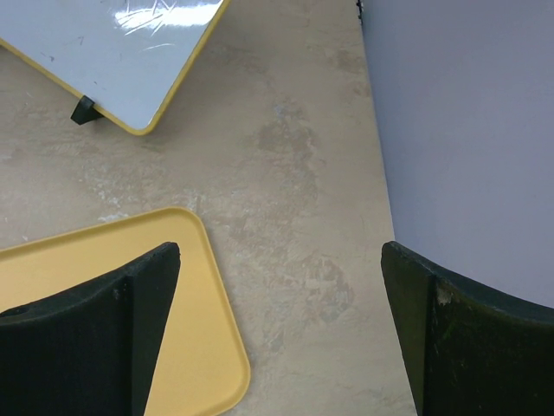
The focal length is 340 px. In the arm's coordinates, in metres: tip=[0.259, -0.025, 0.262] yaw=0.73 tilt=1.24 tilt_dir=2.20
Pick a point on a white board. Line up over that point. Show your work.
White board: at (112, 42)
Going straight down, the gripper lands at: (223, 296)
Offset right in the picture ~ -0.138 m
Offset up in the picture ~ 0.258 m
Picture right, in the arm's axes = (cos(yaw), sin(yaw)) = (cos(0.73), sin(0.73)) = (0.745, 0.667)
Picture up, in the arm's axes = (-sin(yaw), cos(yaw)) = (-0.667, 0.745)
Move = offset right * picture right + offset up * picture up = -0.138 * (0.745, 0.667) + 0.258 * (-0.667, 0.745) = (-0.275, 0.100) m
Goal = tip + move = (0.259, -0.025) + (-0.275, 0.100) = (-0.016, 0.075) m
Length of the move = sqrt((-0.275)**2 + 0.100**2) = 0.293 m
Lined up before moving (within 0.02 m)? 0.293 >= 0.02, so no
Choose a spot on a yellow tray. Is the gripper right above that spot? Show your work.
Yellow tray: at (186, 347)
Going straight down, the gripper lands at: (223, 296)
Offset right in the picture ~ -0.035 m
Offset up in the picture ~ -0.051 m
Picture right, in the arm's axes = (cos(yaw), sin(yaw)) = (cos(0.73), sin(0.73)) = (0.745, 0.667)
Picture up, in the arm's axes = (-sin(yaw), cos(yaw)) = (-0.667, 0.745)
Move = offset right * picture right + offset up * picture up = -0.035 * (0.745, 0.667) + (-0.051) * (-0.667, 0.745) = (0.008, -0.061) m
Goal = tip + move = (0.259, -0.025) + (0.008, -0.061) = (0.267, -0.086) m
Length of the move = sqrt(0.008**2 + (-0.061)**2) = 0.062 m
Lined up (within 0.02 m)? 0.062 >= 0.02, so no
